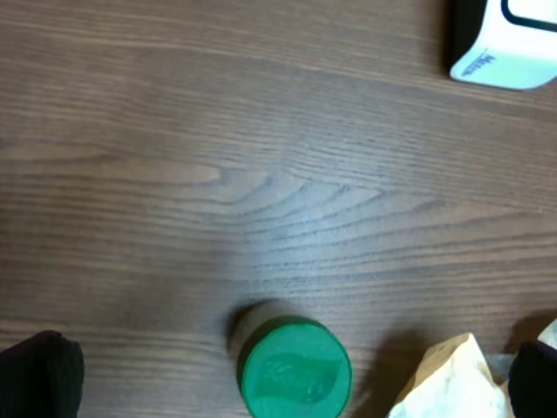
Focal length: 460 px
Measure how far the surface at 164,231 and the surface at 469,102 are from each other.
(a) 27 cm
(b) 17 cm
(a) 27 cm
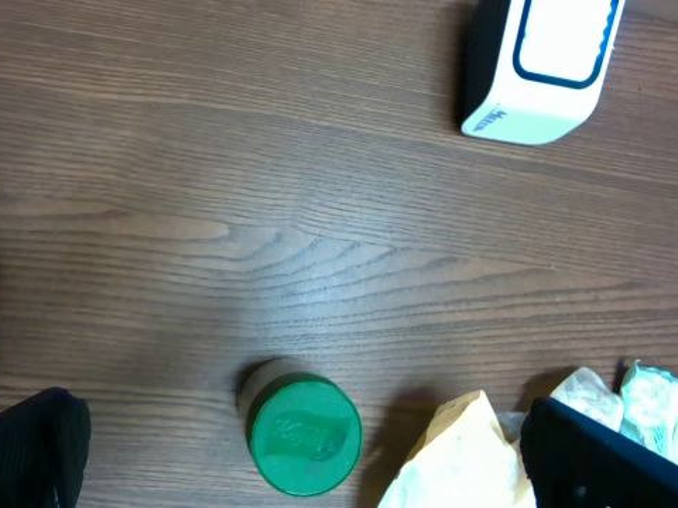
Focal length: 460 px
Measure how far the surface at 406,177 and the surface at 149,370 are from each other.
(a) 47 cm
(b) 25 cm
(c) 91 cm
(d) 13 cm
(b) 25 cm
